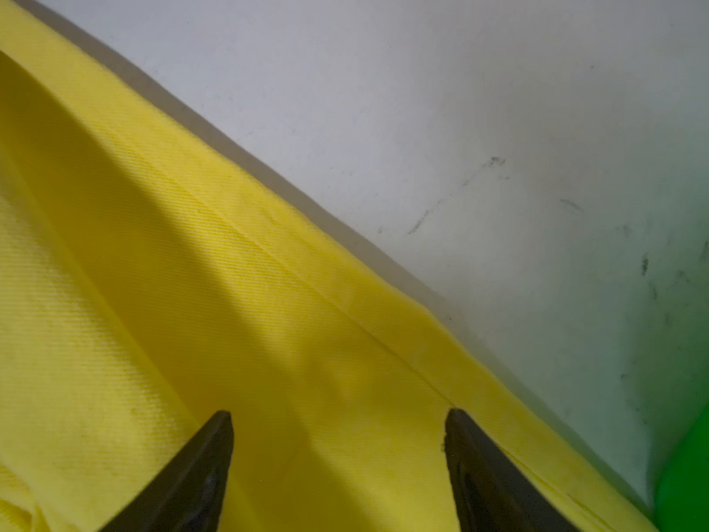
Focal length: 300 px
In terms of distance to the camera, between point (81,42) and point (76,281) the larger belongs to point (81,42).
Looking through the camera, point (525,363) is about 15.2 cm away.
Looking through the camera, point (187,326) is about 12.1 cm away.
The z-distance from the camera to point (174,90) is 11.9 cm.
